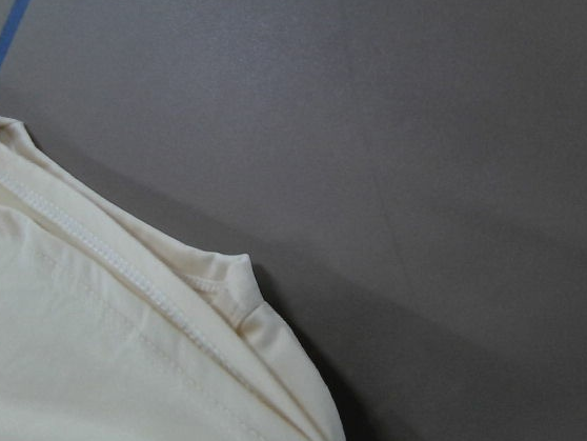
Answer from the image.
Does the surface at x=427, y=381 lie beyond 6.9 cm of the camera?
Yep
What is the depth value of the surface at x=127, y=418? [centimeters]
Looks like 19 cm.
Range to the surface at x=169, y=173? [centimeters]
22 cm or so.
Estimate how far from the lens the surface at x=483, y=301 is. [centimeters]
Roughly 17 cm.
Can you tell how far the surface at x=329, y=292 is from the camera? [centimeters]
That's 19 cm.
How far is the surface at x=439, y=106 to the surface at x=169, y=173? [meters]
Best guess: 0.12 m.
